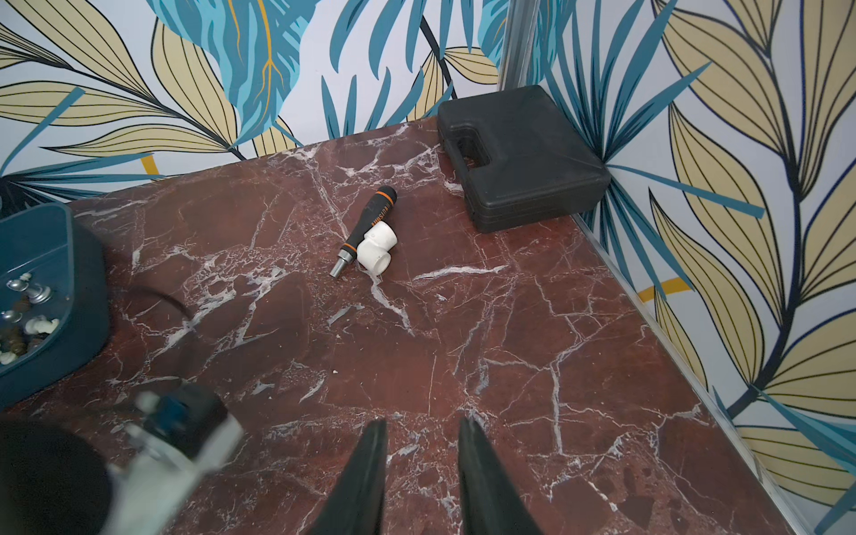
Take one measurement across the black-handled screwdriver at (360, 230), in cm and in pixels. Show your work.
True size ≈ 15.1 cm
Edge pixels: (329, 274), (392, 187)
Apparent size = √((392 − 329)² + (274 − 187)²) = 107 px
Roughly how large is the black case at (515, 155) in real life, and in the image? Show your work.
True size ≈ 18.8 cm
Edge pixels: (454, 169), (583, 141)
Apparent size = √((583 − 454)² + (169 − 141)²) = 132 px
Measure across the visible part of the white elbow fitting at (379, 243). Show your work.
True size ≈ 6.1 cm
Edge pixels: (365, 268), (389, 227)
Apparent size = √((389 − 365)² + (268 − 227)²) = 48 px
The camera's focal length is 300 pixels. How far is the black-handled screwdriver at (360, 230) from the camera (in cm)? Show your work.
Depth = focal length × true size / apparent size = 300 × 15.1 / 107 = 42.3 cm
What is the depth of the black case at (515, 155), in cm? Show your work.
Depth = focal length × true size / apparent size = 300 × 18.8 / 132 = 42.7 cm
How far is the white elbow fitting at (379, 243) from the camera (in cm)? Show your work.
Depth = focal length × true size / apparent size = 300 × 6.1 / 48 = 38.1 cm
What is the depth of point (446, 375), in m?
0.345
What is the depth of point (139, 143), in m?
0.510
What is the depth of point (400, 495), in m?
0.291
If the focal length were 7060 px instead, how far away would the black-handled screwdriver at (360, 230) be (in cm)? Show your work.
Depth = focal length × true size / apparent size = 7060 × 15.1 / 107 = 996.3 cm
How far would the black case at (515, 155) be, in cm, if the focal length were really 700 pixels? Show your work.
Depth = focal length × true size / apparent size = 700 × 18.8 / 132 = 99.7 cm
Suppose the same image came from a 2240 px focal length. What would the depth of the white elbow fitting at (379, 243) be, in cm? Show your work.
Depth = focal length × true size / apparent size = 2240 × 6.1 / 48 = 284.7 cm
